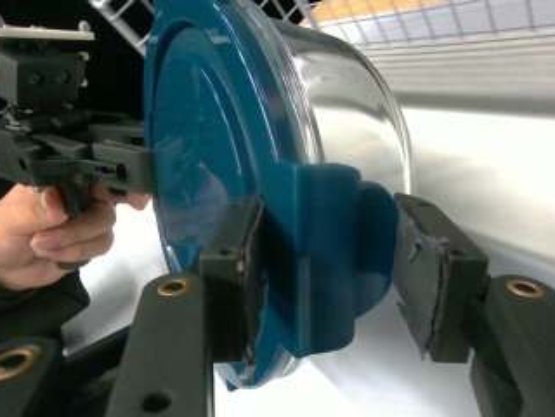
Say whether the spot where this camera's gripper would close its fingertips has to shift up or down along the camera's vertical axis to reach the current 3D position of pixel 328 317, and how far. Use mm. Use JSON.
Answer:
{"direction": "down", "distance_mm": 20}

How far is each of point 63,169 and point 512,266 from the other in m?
0.238

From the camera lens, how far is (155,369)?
0.157 feet

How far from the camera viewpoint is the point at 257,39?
9.5cm

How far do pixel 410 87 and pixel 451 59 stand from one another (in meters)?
0.035

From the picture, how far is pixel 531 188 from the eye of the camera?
7.20 inches

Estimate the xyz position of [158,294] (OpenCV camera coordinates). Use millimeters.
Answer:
(-20, 15, 64)

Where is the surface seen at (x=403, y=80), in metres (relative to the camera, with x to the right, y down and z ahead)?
(0.101, -0.102, 0.299)

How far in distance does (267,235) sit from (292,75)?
40 mm

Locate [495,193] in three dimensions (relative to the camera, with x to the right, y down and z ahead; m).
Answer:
(0.114, -0.008, 0.193)

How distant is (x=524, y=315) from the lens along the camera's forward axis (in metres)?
0.059

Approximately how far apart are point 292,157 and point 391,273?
0.042m

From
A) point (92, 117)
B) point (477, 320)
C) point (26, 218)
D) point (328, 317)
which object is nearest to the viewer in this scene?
point (477, 320)

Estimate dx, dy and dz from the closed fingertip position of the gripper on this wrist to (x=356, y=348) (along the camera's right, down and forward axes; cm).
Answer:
(3.1, 7.0, 9.2)

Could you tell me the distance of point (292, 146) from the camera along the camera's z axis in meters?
0.089

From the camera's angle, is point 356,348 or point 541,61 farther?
point 541,61

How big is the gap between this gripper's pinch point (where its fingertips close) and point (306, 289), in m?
0.028

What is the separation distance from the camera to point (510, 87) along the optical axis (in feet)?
0.747

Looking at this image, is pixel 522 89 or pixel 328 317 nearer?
pixel 328 317

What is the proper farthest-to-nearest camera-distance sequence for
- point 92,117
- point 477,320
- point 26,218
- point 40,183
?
1. point 92,117
2. point 26,218
3. point 40,183
4. point 477,320

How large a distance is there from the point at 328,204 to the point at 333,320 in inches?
1.17

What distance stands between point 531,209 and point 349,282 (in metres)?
0.137

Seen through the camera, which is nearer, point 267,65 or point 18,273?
point 267,65

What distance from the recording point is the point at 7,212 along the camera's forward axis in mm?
249

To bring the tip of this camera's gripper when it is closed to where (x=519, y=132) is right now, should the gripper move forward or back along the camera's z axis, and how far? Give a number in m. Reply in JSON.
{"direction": "forward", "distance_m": 0.094}

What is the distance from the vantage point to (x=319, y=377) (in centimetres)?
20.7

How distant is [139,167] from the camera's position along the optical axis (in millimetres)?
198
